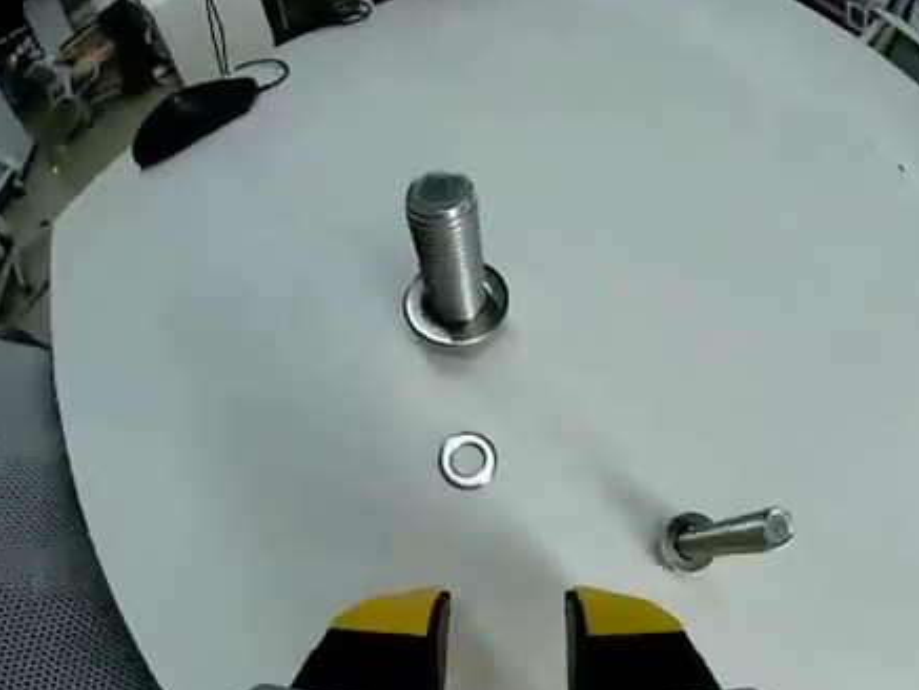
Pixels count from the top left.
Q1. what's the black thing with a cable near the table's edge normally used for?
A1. controlling a computer cursor

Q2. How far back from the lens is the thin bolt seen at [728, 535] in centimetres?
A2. 9.3

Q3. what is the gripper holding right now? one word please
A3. nothing

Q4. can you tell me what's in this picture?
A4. a gripper with yellow and black fingers is over a white table with two metal bolts, a small metal ring and a black computer mouse on it.

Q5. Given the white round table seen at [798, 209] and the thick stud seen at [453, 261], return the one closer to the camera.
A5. thick stud

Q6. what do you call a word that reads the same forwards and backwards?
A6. a palindrome

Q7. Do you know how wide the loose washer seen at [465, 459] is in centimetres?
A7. 2.0

